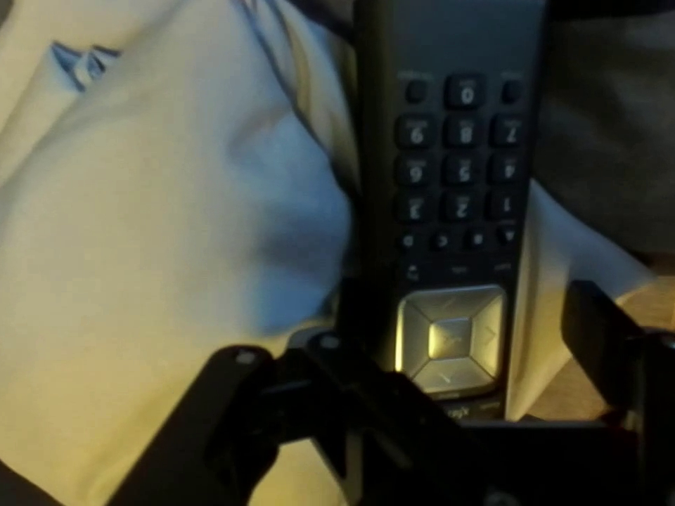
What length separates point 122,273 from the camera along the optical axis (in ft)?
0.42

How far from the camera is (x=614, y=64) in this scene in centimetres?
13.8

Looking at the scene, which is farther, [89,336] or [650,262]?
[650,262]

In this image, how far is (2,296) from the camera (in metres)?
0.13

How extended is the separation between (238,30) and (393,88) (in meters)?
0.04

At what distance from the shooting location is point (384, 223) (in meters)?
0.14

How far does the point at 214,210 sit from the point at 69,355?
54 mm

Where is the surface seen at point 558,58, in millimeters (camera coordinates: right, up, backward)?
(62, 54, -141)

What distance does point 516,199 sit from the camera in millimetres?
138

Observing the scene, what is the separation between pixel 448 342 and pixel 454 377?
0.01 m

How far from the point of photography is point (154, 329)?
13.5 cm

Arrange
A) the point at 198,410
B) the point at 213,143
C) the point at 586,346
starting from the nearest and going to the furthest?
the point at 198,410, the point at 213,143, the point at 586,346

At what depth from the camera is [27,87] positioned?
14.2 cm

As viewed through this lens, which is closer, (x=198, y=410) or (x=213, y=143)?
(x=198, y=410)

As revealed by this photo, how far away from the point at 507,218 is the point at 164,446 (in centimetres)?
10.2

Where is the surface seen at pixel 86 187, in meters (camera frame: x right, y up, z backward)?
(-0.058, 0.015, -0.124)

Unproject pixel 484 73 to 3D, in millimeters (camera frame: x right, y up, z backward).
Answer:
(38, 46, -129)

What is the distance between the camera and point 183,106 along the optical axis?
12.0cm

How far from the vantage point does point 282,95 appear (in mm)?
131

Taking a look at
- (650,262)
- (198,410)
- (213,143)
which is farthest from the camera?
(650,262)

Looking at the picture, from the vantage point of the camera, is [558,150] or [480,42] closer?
[480,42]

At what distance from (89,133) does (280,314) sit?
6.4 centimetres
